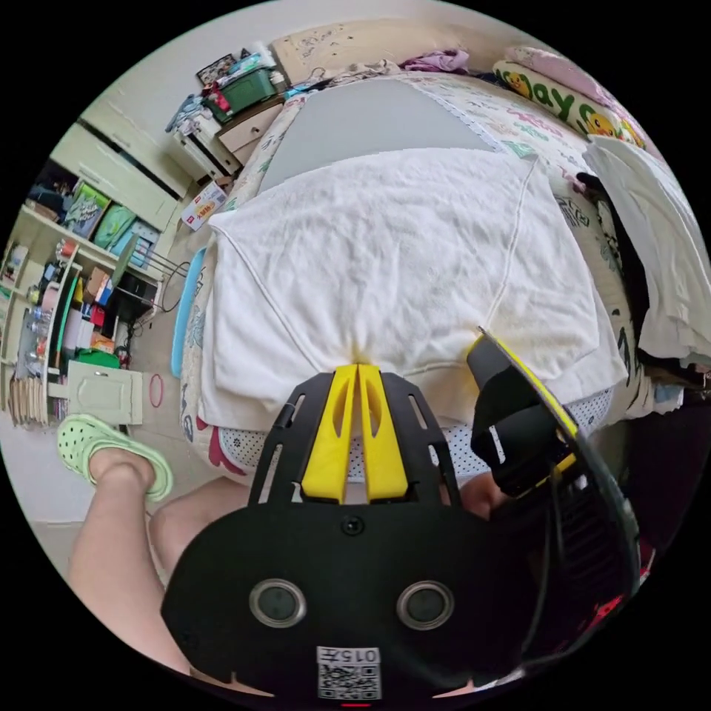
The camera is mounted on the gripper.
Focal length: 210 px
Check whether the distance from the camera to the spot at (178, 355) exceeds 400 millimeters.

Yes

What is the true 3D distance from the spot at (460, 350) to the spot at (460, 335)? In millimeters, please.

Approx. 14 millimeters

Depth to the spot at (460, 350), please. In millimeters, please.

Approx. 172 millimeters

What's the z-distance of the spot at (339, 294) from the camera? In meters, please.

Approx. 0.205 meters

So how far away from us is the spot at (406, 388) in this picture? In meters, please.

Approx. 0.103 meters

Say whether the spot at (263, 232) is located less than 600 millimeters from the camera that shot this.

Yes

